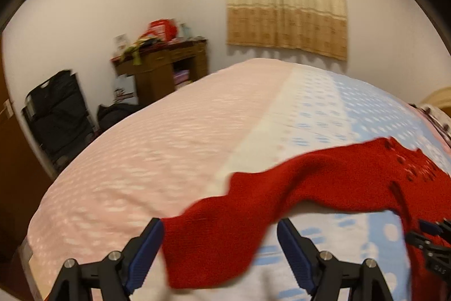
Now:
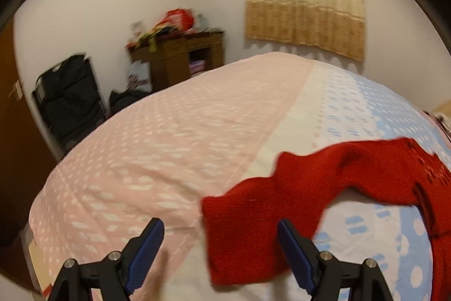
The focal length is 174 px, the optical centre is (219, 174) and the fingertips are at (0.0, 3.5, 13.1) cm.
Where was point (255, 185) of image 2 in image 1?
[203, 206]
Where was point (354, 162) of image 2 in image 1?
[312, 173]
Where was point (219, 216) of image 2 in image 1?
[174, 233]
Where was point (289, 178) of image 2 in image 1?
[238, 197]
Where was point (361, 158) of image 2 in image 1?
[324, 167]
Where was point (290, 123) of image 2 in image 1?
[255, 138]
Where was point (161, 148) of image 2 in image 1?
[133, 172]
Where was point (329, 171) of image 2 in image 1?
[281, 186]
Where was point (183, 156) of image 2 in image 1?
[151, 180]
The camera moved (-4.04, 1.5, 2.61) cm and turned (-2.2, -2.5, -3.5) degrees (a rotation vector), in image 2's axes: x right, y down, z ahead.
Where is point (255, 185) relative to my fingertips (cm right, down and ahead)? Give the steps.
Same point in image 1: (203, 206)
Lens distortion: small
Without the rotation = (203, 206) rotated by (2.2, 2.5, 3.5) degrees = (209, 198)
Parallax in x = 209 - 255 = -46 px
Pixels from centre = 209 - 219 = -10 px
Depth = (focal length * move right - pixels from centre * move ahead) / parallax = (174 * (-4.04) - (-10) * 2.61) / (-46) = (-702.96 - (-26.1)) / (-46) = -676.86 / (-46) = 14.7 cm
Right of the camera = (x - centre x) * depth / focal length = (255 - 219) * 14.7 / 174 = 3.0 cm
Down from the camera = (y - centre y) * depth / focal length = (185 - 174) * 14.7 / 174 = 0.9 cm
From the fingertips = (right, down, depth) - fingertips = (3.0, 0.9, 14.7) - (0.0, 3.5, 13.1) = (3.0, -2.6, 1.6) cm
Between the fingers? no
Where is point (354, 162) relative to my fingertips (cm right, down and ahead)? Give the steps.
Same point in image 1: (312, 173)
Lens distortion: too large to triangulate
Depth: about 18.3 cm
Right of the camera: about 18.3 cm
Down from the camera: about -1.7 cm
From the fingertips = (right, down, depth) - fingertips = (18.3, -1.7, 18.3) - (0.0, 3.5, 13.1) = (18.3, -5.2, 5.2) cm
Between the fingers? no
